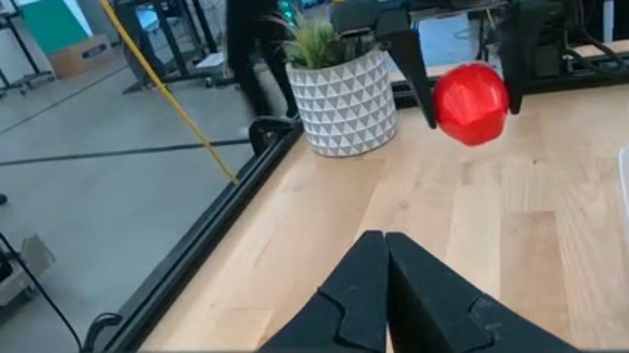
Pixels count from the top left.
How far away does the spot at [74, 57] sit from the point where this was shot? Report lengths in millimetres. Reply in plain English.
In this image, the depth of the spot at [74, 57] is roughly 5876 mm.
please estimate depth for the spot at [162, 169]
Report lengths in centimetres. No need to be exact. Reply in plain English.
From the viewpoint of this photo, the spot at [162, 169] is 305 cm away.
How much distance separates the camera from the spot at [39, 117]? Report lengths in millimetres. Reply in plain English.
The estimated depth of the spot at [39, 117] from the camera is 5018 mm.
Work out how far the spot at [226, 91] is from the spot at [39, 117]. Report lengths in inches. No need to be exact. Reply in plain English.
The spot at [226, 91] and the spot at [39, 117] are 87 in apart.
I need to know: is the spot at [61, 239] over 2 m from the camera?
yes
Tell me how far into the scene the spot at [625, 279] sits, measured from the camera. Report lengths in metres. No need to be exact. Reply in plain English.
Seen from the camera, the spot at [625, 279] lies at a depth of 0.34 m.
